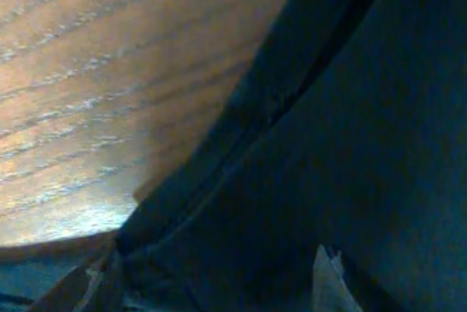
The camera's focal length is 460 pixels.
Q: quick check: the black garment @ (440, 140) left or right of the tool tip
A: right
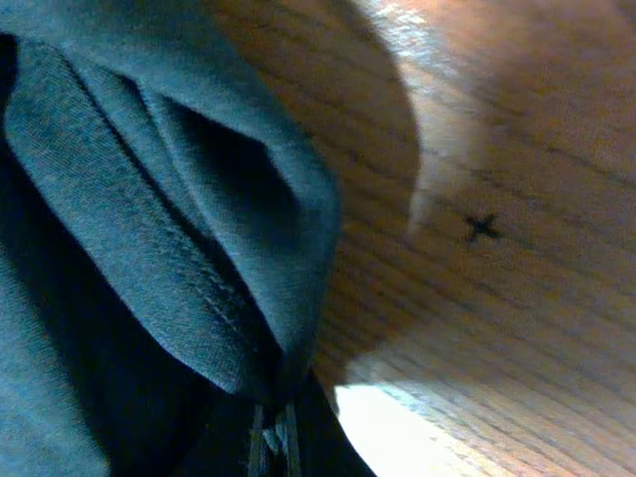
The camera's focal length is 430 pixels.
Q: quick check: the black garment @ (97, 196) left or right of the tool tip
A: left
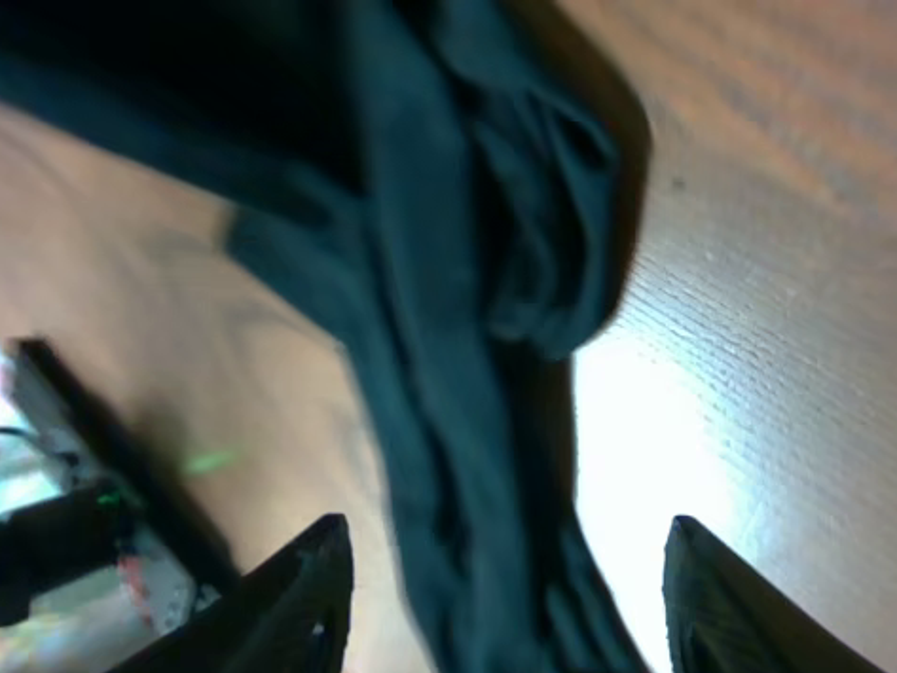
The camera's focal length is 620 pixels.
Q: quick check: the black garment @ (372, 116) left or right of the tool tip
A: left
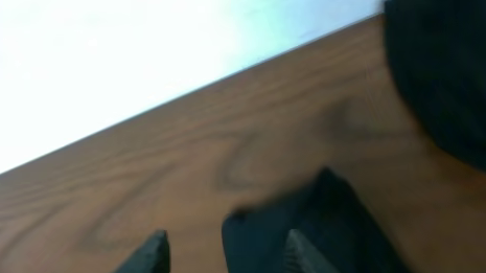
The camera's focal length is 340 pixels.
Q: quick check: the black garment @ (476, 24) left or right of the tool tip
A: right
